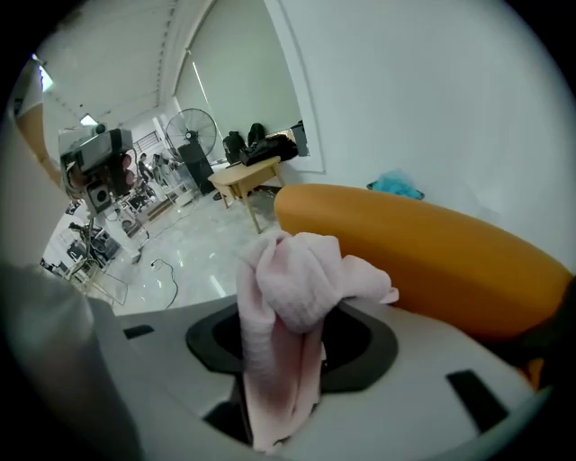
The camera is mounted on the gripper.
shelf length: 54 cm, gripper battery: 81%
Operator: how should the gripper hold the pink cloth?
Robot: pinch a bunched-up fold firmly, since it's soft and won't be damaged by a snug grip.
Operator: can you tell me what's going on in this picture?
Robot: a wide fisheye view shows a gripper with a pink cloth in front of it, next to an orange cushioned surface, in a white-walled room with a table, a big fan and other equipment in the background.
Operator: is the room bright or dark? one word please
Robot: bright
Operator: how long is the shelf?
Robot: 54 cm
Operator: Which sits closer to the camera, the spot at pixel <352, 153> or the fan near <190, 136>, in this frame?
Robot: The spot at pixel <352, 153>.
